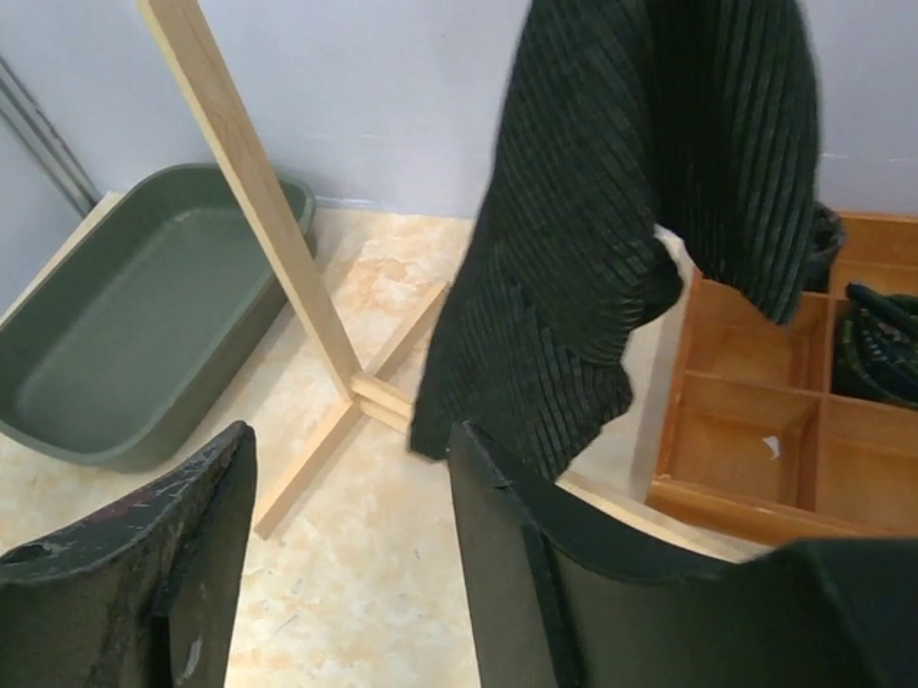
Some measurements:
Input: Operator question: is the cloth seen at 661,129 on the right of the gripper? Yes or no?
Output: yes
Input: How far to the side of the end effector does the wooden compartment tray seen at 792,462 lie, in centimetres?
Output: 28.4 centimetres right
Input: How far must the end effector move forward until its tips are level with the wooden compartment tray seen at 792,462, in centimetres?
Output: roughly 12.6 centimetres
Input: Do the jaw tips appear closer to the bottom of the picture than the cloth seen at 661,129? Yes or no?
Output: yes
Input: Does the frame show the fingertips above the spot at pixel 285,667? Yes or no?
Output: yes
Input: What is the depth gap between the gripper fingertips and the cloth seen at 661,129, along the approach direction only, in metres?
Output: roughly 0.105 metres
